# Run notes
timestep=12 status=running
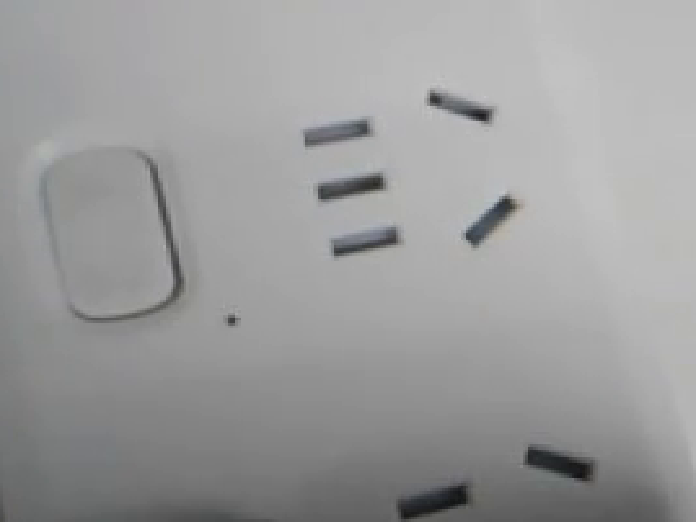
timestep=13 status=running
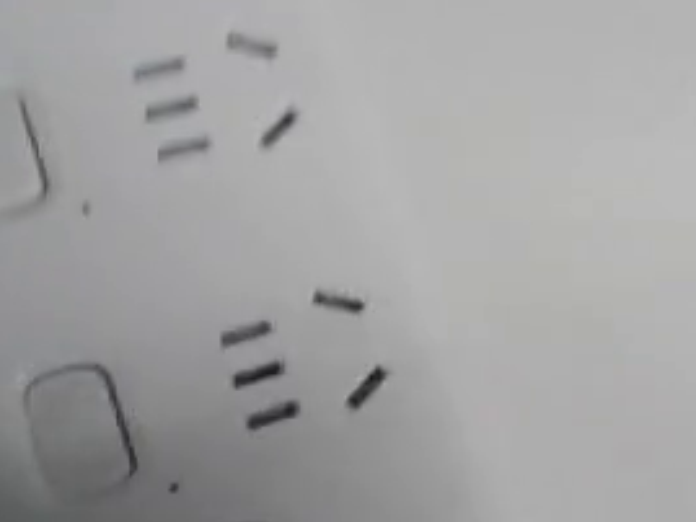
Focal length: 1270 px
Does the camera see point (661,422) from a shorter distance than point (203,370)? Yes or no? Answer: no
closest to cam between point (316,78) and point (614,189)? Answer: Comparing point (316,78) with point (614,189), the nearer to the camera is point (316,78).
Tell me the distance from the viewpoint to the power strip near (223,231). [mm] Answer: The z-distance from the camera to the power strip near (223,231) is 194 millimeters.
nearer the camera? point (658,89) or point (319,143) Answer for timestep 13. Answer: Point (658,89) and point (319,143) differ in depth, and the closer of them is point (319,143).
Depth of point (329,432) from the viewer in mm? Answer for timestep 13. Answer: In camera coordinates, point (329,432) has a depth of 189 millimeters.
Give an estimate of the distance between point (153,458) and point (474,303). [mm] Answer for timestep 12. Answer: The distance of point (153,458) from point (474,303) is about 37 millimeters.
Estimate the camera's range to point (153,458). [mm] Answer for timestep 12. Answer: The distance from the camera to point (153,458) is 129 millimeters.
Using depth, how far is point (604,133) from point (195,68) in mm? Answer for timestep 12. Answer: The vector from point (604,133) to point (195,68) has a length of 63 millimeters.
